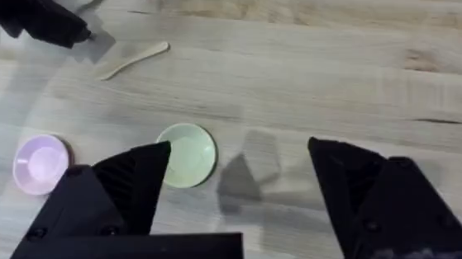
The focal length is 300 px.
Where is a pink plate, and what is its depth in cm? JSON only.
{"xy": [42, 160], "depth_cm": 40.2}
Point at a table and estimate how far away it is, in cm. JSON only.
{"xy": [241, 175], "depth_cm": 36.7}
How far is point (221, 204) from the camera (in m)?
0.365
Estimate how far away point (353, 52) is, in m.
0.372
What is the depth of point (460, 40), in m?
0.357
